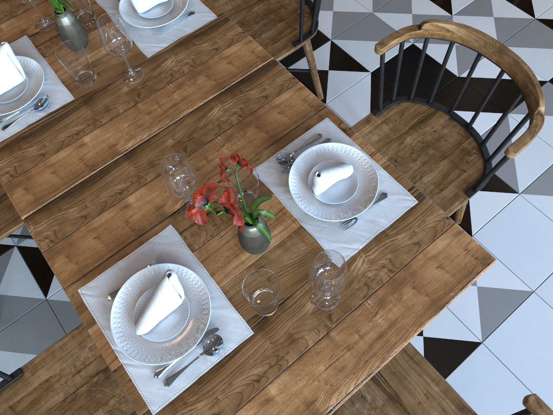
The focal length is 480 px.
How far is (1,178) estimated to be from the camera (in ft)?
4.32

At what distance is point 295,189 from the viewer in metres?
1.24

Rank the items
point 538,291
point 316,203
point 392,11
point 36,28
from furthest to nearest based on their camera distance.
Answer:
point 392,11 → point 538,291 → point 36,28 → point 316,203

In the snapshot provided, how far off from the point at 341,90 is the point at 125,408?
1689 mm

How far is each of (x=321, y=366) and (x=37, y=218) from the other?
0.81 meters

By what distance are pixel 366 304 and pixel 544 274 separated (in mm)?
1156

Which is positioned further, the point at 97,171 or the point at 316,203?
the point at 97,171

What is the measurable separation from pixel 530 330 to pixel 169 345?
4.58 ft

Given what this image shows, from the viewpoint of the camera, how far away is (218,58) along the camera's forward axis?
1488mm

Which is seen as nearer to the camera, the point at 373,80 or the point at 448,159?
the point at 448,159

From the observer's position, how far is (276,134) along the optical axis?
1342 mm

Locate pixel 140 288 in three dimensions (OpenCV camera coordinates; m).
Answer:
(-0.32, 0.24, 1.14)

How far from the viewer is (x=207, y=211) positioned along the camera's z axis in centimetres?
124

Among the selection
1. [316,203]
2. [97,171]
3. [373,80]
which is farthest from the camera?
[373,80]

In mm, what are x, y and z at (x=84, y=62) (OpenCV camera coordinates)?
(-553, -358, 1379)

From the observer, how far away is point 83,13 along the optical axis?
5.03ft

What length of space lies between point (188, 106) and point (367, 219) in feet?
2.01

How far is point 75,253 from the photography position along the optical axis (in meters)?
1.20

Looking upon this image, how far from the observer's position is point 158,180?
1288 millimetres

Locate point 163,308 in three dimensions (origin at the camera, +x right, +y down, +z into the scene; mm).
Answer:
(-252, 270, 1068)

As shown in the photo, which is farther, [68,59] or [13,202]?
[68,59]

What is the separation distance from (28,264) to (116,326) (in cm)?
114

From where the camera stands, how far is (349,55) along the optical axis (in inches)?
97.5
